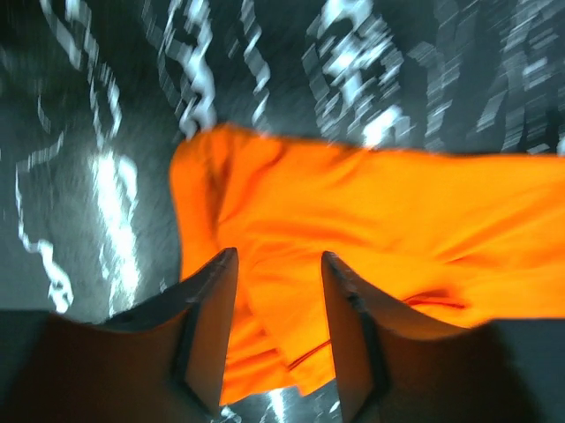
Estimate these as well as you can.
1. What's the depth of the spot at (124,101) in this frame? Roughly is fine.
0.20 meters
2. Is the distance from the camera to the spot at (200,274) smaller than the distance from the camera to the spot at (403,144)?
yes
3. Which of the spot at (50,25) and the spot at (420,286) is at the front, depth-wise?
the spot at (50,25)
4. Give the depth of the spot at (312,19) relative to the camera. Roughly is fine.
0.22 meters
5. In this image, is the spot at (451,196) over 0.7 meters away from the camera?
no
